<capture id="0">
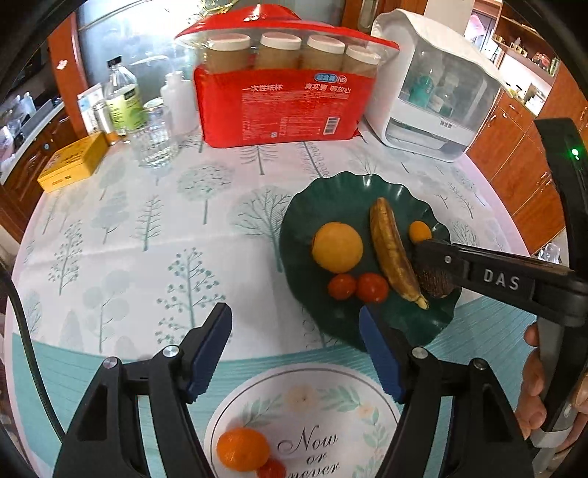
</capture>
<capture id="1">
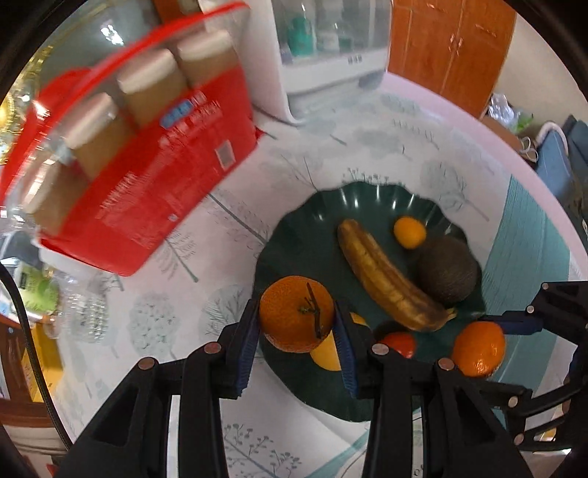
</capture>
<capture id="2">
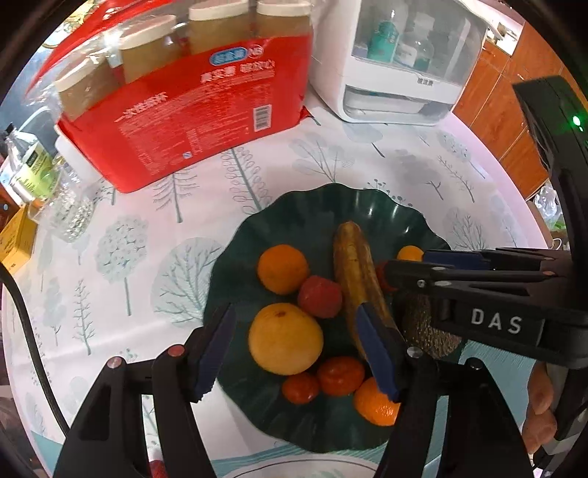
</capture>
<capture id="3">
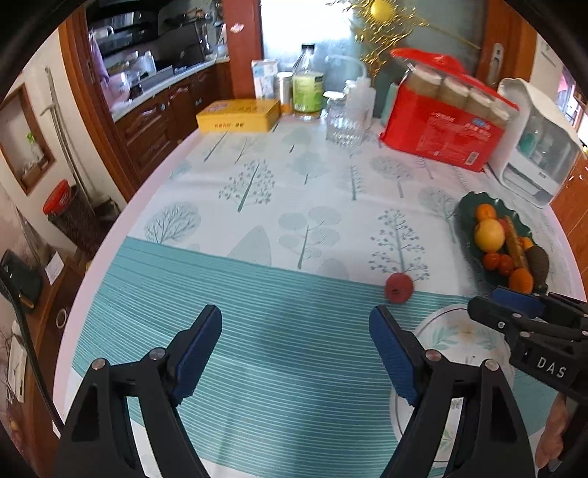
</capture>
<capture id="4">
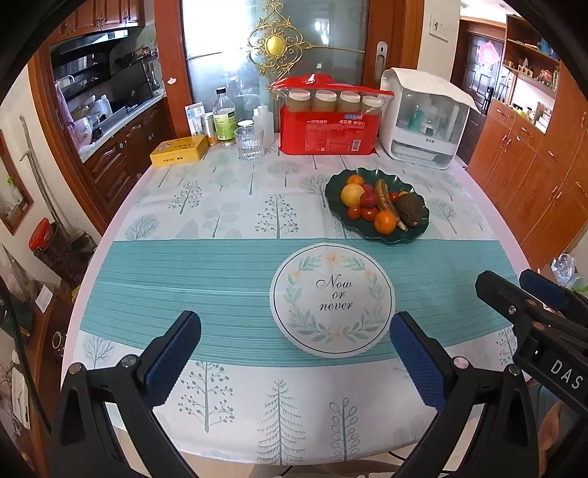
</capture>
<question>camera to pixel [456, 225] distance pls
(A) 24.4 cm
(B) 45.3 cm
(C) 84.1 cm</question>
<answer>(B)</answer>
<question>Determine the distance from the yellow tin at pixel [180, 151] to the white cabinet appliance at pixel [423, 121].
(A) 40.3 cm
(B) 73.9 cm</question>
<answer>(B)</answer>
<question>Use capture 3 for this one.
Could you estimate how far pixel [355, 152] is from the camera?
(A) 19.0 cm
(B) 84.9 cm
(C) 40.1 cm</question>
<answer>(C)</answer>
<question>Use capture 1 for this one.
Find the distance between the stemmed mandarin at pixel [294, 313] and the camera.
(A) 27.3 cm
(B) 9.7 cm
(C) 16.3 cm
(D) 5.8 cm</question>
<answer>(B)</answer>
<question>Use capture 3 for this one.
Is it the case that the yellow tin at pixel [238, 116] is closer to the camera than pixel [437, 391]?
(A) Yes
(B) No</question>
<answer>(B)</answer>
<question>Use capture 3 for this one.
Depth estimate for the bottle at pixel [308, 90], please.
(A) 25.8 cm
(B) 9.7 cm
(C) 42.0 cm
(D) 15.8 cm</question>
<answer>(C)</answer>
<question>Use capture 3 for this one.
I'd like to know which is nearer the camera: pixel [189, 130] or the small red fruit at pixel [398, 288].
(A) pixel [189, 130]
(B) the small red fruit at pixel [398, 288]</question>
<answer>(B)</answer>
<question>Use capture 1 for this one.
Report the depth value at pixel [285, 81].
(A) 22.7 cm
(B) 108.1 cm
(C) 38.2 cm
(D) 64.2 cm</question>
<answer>(A)</answer>
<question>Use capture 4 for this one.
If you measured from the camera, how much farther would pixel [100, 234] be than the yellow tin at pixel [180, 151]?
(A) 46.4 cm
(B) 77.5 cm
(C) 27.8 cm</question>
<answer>(A)</answer>
